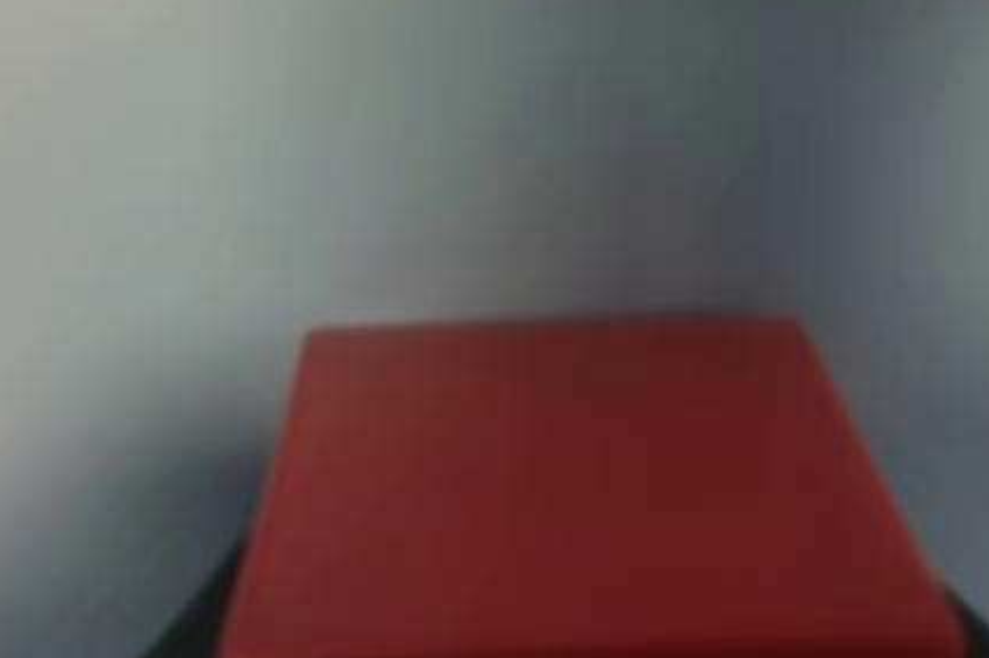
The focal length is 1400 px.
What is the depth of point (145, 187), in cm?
11.1
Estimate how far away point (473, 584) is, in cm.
9.5
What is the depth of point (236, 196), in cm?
11.2
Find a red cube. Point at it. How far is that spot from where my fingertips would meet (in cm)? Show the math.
Where the fingertips would meet: pixel (547, 600), depth: about 12.0 cm
Red cube: pixel (580, 535), depth: about 9.9 cm
Ahead = object depth - fingertip depth = 9.9 - 12.0 = -2.1 cm
Right of the fingertips: about 0.2 cm
Down from the fingertips: about -1.0 cm
Straight-line distance = sqrt(ahead^2 + right^2 + down^2) = sqrt((-2.1)^2 + 0.2^2 + (-1.0)^2) = 2.3 cm
